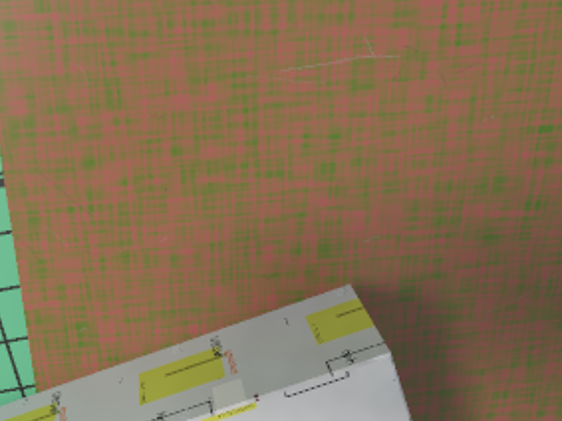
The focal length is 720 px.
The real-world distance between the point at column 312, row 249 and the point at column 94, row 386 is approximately 0.087 m.
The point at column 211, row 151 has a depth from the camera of 0.222 m.
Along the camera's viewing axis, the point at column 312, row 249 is 0.242 m out.
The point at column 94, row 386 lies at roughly 0.237 m from the camera.
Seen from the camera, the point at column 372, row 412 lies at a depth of 0.220 m.
